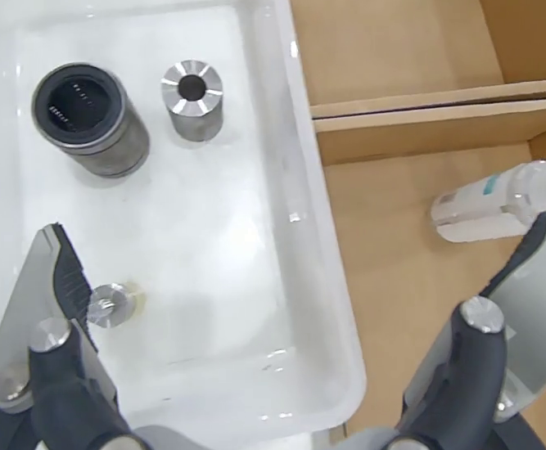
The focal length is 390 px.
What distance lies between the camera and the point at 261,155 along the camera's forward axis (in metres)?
0.29

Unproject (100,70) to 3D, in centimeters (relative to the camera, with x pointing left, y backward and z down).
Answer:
(9.8, -21.6, -8.7)

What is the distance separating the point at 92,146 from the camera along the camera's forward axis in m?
0.21

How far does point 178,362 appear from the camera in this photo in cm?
27.4

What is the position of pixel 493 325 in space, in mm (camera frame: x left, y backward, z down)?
(-46, -81, 21)

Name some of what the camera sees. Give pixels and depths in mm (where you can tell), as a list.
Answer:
- steel bushing (192, 100): 252 mm
- dark linear bearing (89, 119)

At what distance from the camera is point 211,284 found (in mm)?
281

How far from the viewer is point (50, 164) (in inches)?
10.89

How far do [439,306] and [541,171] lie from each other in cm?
13.2

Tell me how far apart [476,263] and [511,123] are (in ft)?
0.35

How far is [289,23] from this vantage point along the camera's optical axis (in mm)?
202

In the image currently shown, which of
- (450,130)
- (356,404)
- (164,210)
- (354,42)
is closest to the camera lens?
(356,404)

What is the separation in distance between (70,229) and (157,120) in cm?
9.8

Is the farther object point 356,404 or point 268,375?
point 268,375

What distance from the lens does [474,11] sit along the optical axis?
0.32 meters

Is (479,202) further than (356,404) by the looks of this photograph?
Yes

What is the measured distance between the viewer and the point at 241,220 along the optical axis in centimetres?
28.7

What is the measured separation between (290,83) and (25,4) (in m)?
0.22
